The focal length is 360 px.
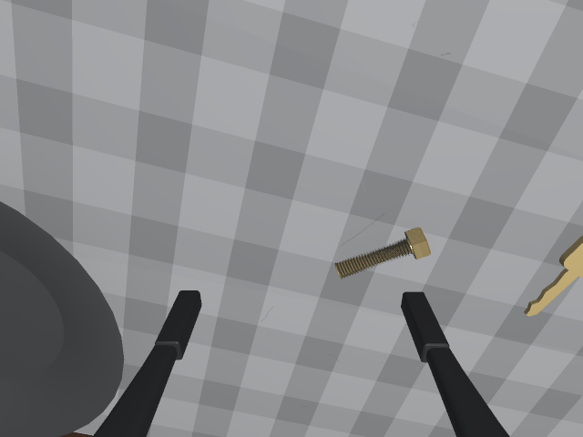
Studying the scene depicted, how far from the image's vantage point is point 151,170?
0.149 metres

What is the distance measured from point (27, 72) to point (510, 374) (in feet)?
0.869

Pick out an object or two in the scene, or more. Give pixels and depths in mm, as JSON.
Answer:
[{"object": "bolt", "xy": [404, 247], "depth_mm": 152}, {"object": "key", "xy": [563, 279], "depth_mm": 164}]

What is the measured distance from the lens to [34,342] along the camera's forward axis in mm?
186

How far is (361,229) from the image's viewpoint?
6.24 inches

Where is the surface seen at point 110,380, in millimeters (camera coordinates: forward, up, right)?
(180, -81, -91)

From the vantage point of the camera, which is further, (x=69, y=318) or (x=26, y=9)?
(x=69, y=318)

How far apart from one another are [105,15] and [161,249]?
3.73 inches

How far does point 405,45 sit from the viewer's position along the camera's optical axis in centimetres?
12.7

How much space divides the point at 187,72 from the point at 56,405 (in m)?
0.190

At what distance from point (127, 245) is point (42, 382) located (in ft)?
0.337

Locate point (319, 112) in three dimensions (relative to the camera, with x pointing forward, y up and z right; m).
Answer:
(0.138, 0.041, 0.011)

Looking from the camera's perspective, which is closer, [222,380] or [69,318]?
[69,318]

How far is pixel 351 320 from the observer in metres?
0.180

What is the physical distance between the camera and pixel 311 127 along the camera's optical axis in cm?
14.0

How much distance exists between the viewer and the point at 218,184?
0.151 meters

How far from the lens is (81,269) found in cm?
15.1

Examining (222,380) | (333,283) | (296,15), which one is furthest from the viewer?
(222,380)
